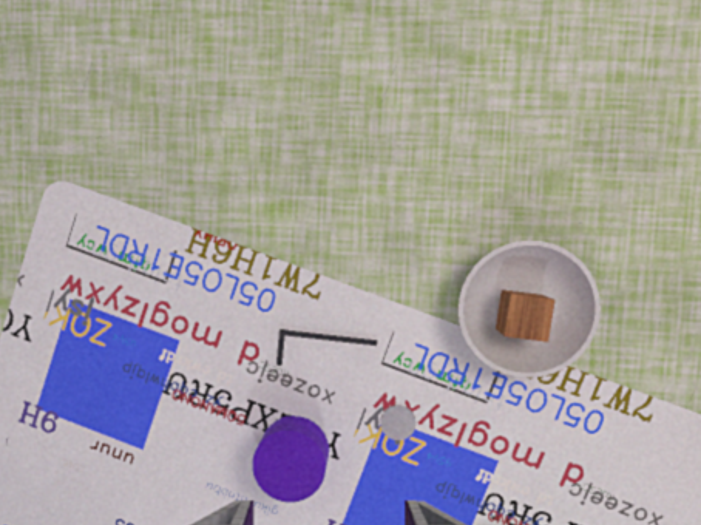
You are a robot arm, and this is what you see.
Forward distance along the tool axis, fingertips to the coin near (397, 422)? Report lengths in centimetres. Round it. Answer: ~25 cm.
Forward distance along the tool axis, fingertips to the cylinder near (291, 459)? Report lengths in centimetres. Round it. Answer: ~23 cm.
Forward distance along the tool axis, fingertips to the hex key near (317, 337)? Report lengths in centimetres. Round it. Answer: ~25 cm.
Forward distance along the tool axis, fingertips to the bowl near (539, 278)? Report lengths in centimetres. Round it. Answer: ~24 cm.
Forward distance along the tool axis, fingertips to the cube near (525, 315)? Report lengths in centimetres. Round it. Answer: ~21 cm.
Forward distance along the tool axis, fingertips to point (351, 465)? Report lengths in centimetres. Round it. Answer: ~26 cm.
